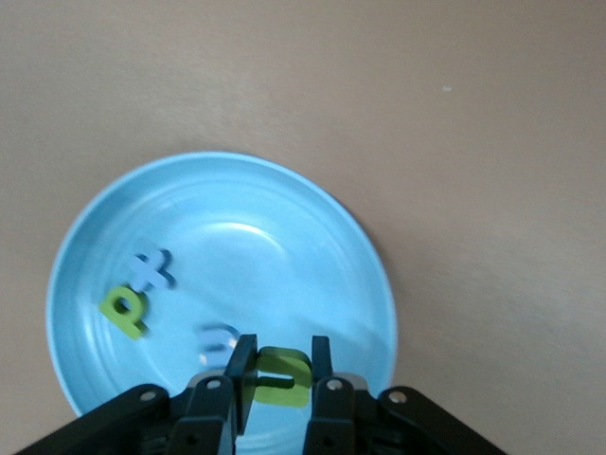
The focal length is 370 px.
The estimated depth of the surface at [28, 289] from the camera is 23.7 cm.
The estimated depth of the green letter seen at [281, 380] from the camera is 14.7 cm.
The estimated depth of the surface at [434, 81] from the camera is 20.8 cm.
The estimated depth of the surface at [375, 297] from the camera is 20.0 cm.
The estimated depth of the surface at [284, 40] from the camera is 21.2 cm.
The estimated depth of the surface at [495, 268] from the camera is 21.4 cm.
